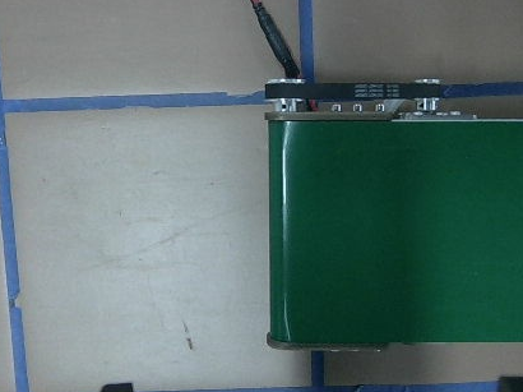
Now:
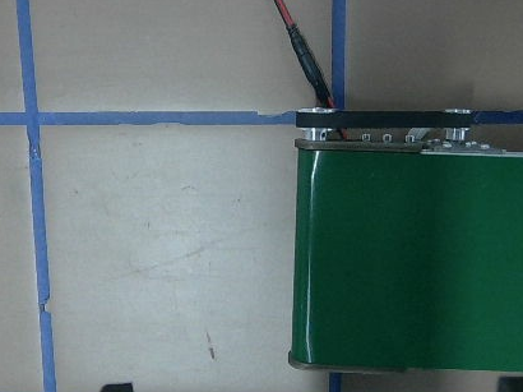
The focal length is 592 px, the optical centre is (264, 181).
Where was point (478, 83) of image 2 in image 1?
[448, 56]
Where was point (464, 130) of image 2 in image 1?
[435, 100]
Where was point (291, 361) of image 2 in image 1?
[270, 342]
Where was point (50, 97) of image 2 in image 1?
[15, 84]
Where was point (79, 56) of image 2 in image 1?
[44, 41]
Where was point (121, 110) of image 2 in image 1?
[89, 95]
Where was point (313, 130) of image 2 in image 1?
[282, 101]
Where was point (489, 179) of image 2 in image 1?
[461, 145]
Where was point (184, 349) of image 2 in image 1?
[160, 340]
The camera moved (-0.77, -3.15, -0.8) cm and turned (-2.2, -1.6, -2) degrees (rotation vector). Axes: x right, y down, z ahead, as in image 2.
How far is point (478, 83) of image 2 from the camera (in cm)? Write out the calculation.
In image 1: (448, 56)
Lens distortion: small
With the camera's turn undone = (448, 56) rotated by (2.2, 1.6, 2) degrees = (473, 38)
Shift in y = 38 - 83 = -45 px
Pixels from centre = 38 - 181 = -143 px
Depth = (focal length * move down - pixels from centre * move ahead) / shift = (592 * (-3.15) - (-143) * (-0.8)) / (-45) = (-1864.8 - 114.4) / (-45) = -1979.2 / (-45) = 44.0 cm
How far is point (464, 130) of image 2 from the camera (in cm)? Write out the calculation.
In image 1: (435, 100)
Lens distortion: small
With the camera's turn undone = (435, 100) rotated by (2.2, 1.6, 2) degrees = (457, 82)
Shift in y = 82 - 130 = -48 px
Pixels from centre = 82 - 181 = -99 px
Depth = (focal length * move down - pixels from centre * move ahead) / shift = (592 * (-3.15) - (-99) * (-0.8)) / (-48) = (-1864.8 - 79.2) / (-48) = -1944 / (-48) = 40.5 cm
